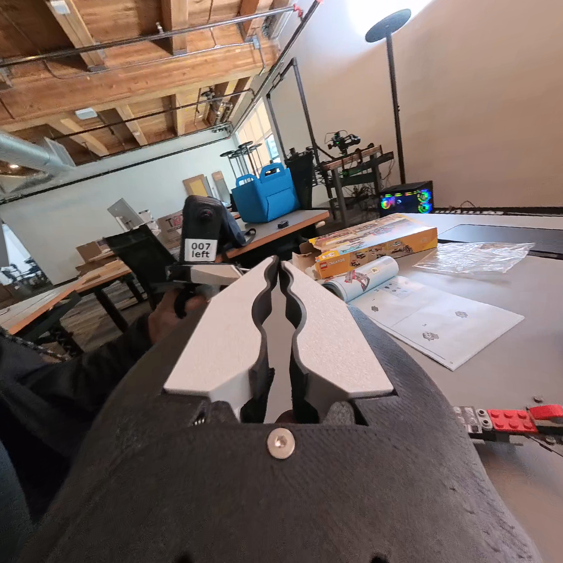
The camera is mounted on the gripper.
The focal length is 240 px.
Query: Roughly how far is pixel x=65, y=45 from pixel x=346, y=35 in the actual scene? Answer in metres.
Result: Around 3.66 meters
Query: How far into the scene is pixel x=371, y=200, counting from the camera? Answer in metres.
Result: Around 2.90 meters
Query: Find the depth of pixel x=67, y=164. Answer in metres.
Result: Around 4.63 meters
Query: Is pixel x=461, y=220 located more distant from the camera compared to pixel x=1, y=69? (Y/N)
Result: N
Query: What's the distance to pixel x=65, y=45 from the camera position? Answer in metres.
Result: Around 3.11 meters
Query: Tell which is farther away: pixel x=519, y=461 or pixel x=346, y=35.
Result: Pixel x=346, y=35
